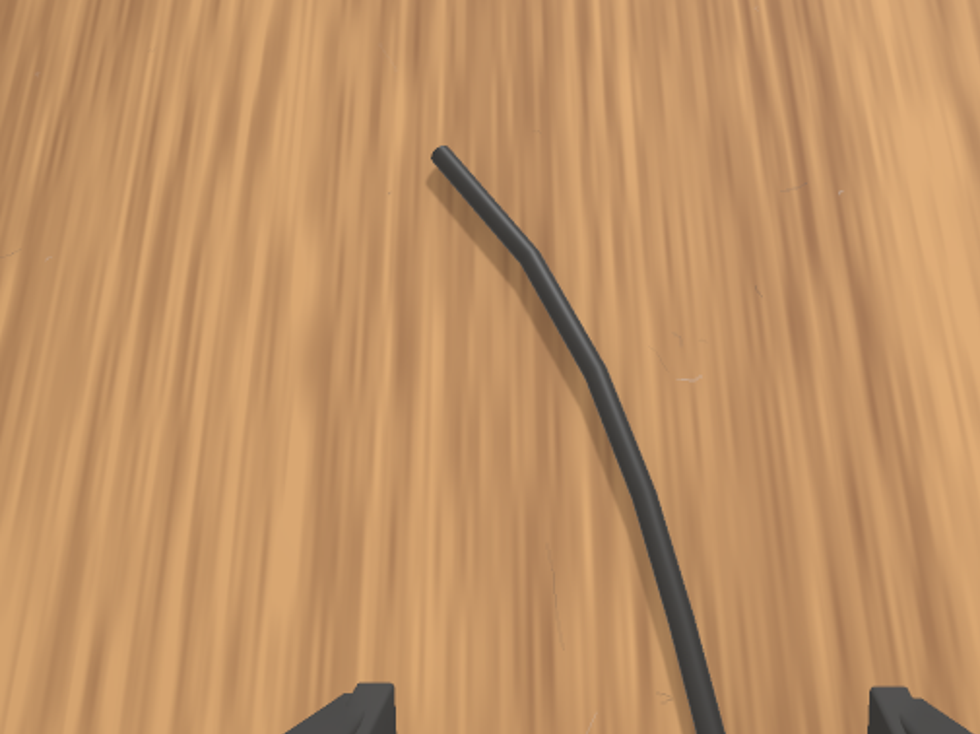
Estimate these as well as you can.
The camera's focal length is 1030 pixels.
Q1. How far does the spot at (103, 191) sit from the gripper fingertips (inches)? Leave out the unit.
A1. 6

